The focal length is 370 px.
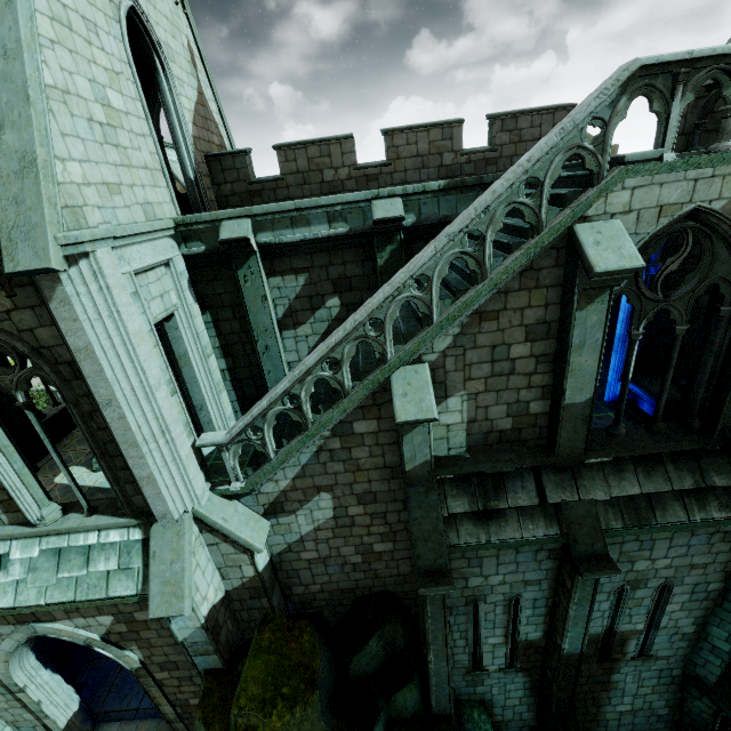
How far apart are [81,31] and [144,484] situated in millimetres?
8022

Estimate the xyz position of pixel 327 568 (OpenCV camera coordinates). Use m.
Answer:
(-0.99, 5.26, 9.48)

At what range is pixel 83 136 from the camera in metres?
6.02

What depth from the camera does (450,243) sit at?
236 inches

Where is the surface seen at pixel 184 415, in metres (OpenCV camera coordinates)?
(-3.79, 1.04, 7.66)

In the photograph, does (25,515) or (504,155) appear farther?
(504,155)

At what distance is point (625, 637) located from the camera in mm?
9297

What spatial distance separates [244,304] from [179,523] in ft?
16.2

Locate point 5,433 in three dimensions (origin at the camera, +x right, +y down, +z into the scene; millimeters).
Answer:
(-6967, 1314, 7066)

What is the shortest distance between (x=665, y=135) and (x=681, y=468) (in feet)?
20.5

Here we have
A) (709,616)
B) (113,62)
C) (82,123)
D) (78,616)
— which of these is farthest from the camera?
(709,616)

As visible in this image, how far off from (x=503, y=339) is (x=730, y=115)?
14.6ft

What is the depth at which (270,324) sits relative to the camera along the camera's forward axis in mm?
9023

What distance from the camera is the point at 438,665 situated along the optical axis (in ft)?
28.5

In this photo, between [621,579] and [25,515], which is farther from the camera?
[621,579]

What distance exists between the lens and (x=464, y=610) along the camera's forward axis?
342 inches

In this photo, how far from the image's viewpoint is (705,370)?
7.24 m

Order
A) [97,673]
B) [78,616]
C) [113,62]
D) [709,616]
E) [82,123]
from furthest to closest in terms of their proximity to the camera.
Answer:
[97,673] → [709,616] → [78,616] → [113,62] → [82,123]

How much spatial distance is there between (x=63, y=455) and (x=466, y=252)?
13464 millimetres

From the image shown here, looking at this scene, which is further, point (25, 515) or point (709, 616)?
point (709, 616)

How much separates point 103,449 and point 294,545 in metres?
4.82

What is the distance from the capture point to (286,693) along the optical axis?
716 centimetres

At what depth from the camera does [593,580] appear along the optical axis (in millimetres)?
7473
